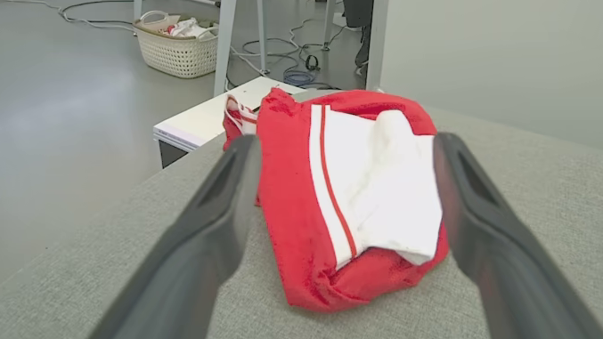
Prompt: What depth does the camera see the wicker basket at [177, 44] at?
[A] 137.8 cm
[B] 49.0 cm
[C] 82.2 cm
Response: A

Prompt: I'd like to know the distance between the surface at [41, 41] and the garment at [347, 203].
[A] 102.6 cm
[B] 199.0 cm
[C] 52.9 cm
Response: B

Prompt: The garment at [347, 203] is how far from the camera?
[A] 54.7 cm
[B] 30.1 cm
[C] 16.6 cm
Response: B

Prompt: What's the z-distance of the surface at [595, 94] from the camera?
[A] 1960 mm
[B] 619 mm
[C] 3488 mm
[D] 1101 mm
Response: B

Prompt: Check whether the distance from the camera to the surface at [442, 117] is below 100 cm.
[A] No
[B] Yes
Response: B

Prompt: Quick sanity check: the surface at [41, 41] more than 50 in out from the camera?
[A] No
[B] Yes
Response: B

